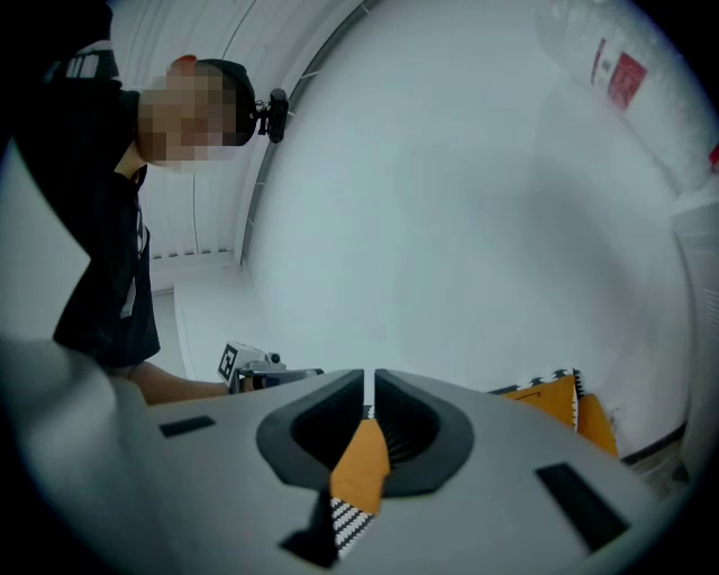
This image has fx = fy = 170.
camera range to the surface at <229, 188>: 53 inches
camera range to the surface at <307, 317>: 42 inches
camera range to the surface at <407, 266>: 22 inches
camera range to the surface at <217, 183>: 48 inches
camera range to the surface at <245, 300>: 78 inches
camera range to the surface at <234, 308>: 73 inches
